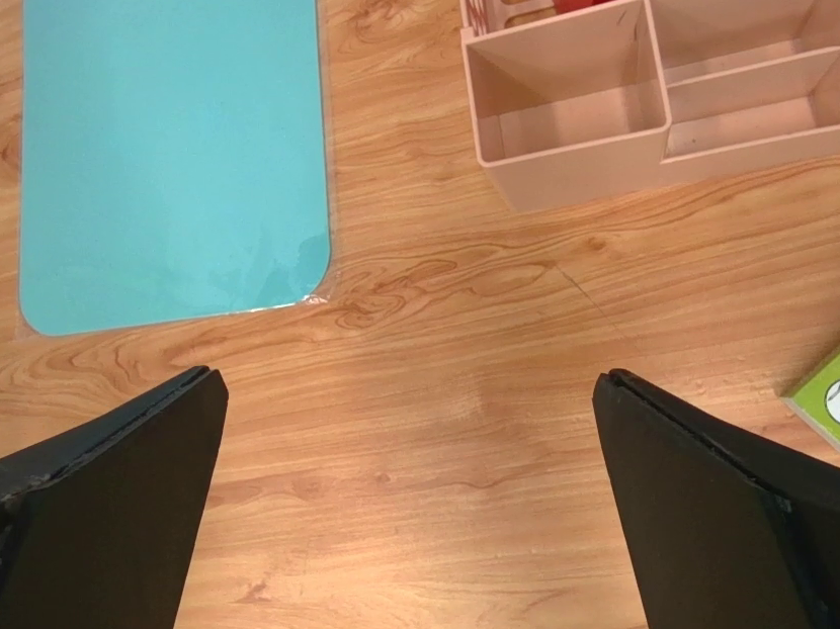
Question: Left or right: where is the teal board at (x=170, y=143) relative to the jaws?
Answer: Left.

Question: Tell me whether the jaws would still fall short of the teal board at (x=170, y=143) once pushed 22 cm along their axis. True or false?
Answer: True.

